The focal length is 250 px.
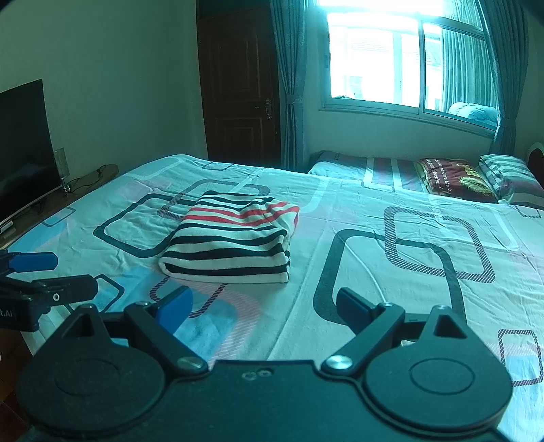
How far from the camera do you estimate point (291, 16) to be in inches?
56.42

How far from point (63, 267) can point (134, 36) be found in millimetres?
2014

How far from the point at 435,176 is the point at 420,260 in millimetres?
1177

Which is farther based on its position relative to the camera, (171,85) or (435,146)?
(171,85)

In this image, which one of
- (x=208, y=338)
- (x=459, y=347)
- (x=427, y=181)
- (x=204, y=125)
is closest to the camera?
(x=459, y=347)

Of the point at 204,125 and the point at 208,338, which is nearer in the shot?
the point at 208,338

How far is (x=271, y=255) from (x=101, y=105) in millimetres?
1856

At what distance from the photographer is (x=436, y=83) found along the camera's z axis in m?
2.269

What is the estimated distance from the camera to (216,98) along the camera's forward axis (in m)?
2.208

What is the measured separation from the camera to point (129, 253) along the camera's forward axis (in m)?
0.481

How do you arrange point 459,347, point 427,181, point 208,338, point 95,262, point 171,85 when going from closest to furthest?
point 459,347, point 208,338, point 95,262, point 427,181, point 171,85

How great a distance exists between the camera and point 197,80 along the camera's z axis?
7.113 feet

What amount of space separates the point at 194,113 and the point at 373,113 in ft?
5.523

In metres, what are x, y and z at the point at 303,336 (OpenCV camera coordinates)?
(0.048, 0.135, 0.308)

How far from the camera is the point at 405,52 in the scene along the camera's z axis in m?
1.481

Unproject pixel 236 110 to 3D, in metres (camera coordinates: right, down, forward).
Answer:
(-0.287, -1.155, 2.195)

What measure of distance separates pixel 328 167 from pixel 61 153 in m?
1.789

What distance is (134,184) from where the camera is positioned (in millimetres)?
756

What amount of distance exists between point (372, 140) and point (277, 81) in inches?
37.14

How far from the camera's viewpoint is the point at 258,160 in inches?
92.83

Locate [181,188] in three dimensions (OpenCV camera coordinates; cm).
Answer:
(-26.1, -13.4, 74.1)

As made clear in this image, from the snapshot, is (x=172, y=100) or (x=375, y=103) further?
(x=172, y=100)

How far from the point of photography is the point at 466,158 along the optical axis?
5.098ft
